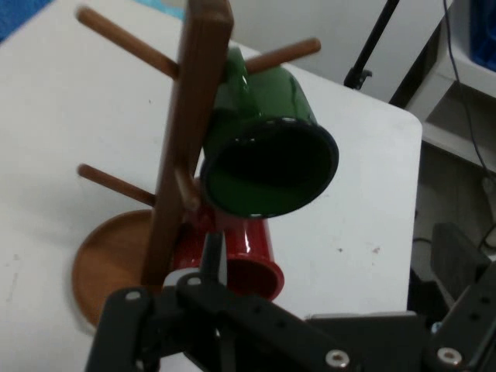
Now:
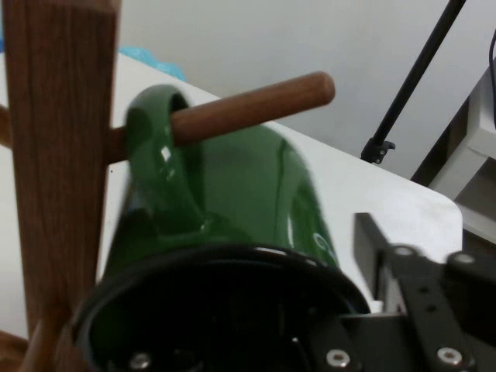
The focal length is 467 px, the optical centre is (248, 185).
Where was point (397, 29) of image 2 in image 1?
out of view
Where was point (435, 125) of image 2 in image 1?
[409, 53]
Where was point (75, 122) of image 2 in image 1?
[210, 63]
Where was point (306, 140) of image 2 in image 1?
[298, 71]
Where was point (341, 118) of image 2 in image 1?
[326, 50]
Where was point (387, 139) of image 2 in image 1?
[365, 68]
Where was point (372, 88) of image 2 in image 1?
[353, 22]
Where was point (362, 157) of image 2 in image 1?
[345, 84]
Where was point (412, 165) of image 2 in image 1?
[390, 90]
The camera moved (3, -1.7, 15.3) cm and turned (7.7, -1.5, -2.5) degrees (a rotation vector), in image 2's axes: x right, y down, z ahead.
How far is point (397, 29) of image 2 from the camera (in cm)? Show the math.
Match in image 1: out of view, so can't triangulate
Depth ≈ 89.4 cm
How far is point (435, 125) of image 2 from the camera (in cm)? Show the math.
Match in image 1: (409, 53)
Lens distortion: small
Without the rotation = (409, 53) rotated by (-7.7, 1.5, 2.5) degrees = (422, 125)
Shift in x = 422 - 435 = -13 px
Pixels from centre = 422 - 248 = 174 px
Depth = (focal length × move right - pixels from centre × move ahead) / shift = (467 × 3 - 174 × 15.3) / (-13) = (1401 - 2662.2) / (-13) = -1261.2 / (-13) = 97.0 cm
